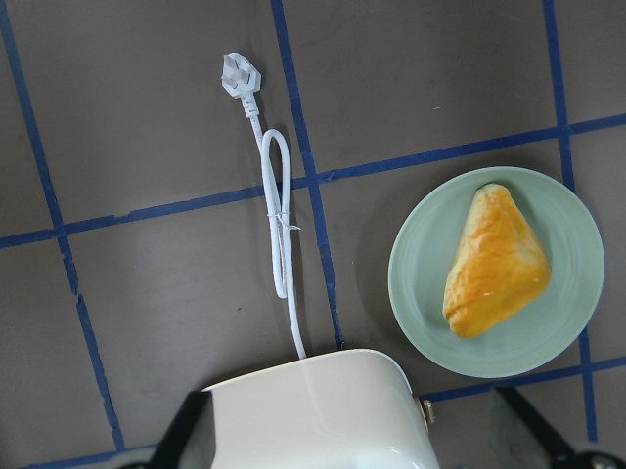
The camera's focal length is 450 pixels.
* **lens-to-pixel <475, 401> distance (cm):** 45.7
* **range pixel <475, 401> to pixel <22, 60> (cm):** 53.9
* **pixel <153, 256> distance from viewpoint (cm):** 43.3
